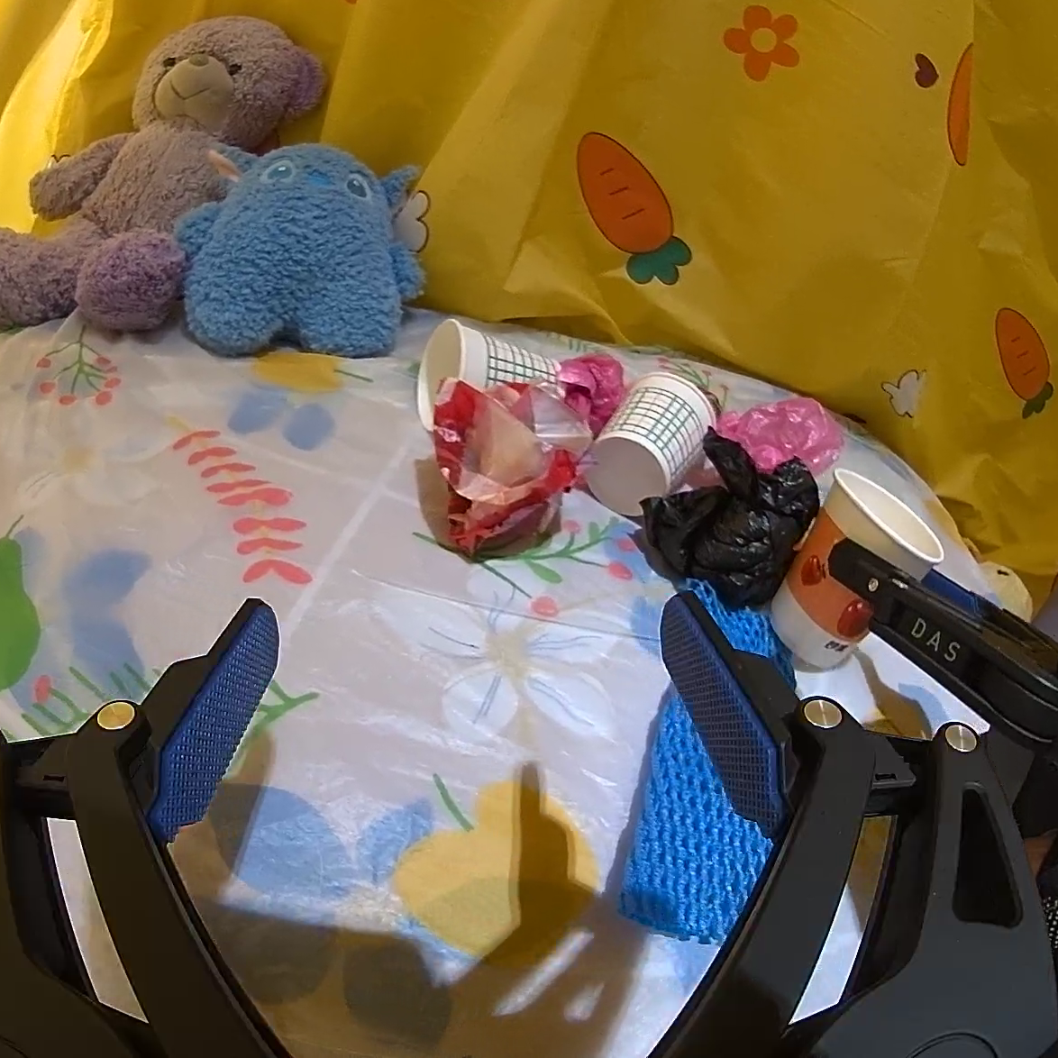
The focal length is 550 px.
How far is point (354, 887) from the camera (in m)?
0.121
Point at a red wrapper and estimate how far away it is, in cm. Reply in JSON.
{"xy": [509, 442], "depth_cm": 24.0}
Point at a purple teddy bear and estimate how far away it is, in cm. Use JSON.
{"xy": [223, 79], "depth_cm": 37.2}
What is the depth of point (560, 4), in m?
0.293
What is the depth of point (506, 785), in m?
0.162
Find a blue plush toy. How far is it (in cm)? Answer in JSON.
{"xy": [298, 259], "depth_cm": 35.6}
